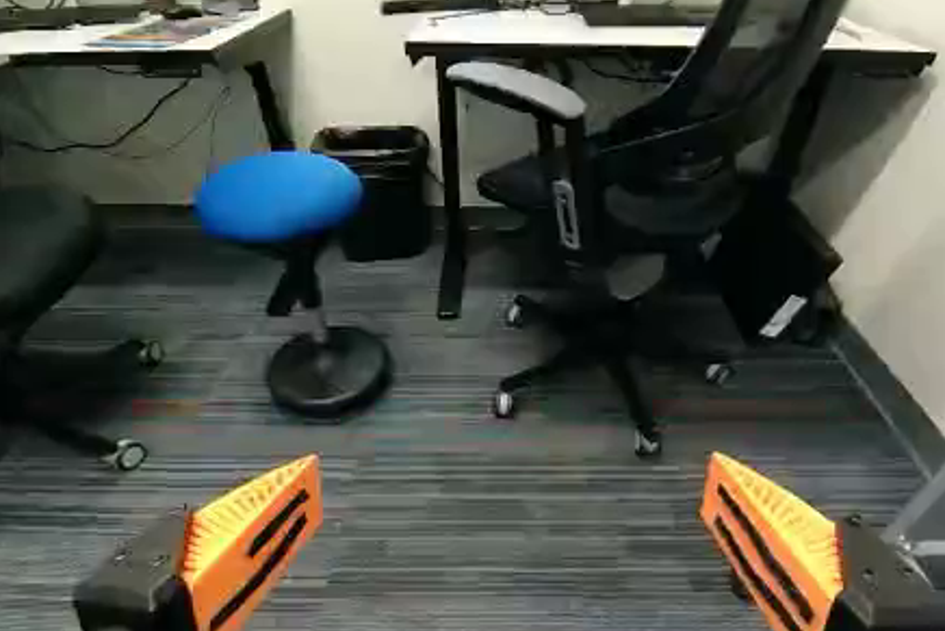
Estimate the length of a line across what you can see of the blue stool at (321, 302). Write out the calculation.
True size ≈ 60.8 cm
Edges: (261, 155), (363, 404)
Apparent size = √((363 - 261)² + (404 - 155)²) = 269 px
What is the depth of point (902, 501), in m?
1.146
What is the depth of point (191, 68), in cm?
117.8
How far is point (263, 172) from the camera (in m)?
1.020
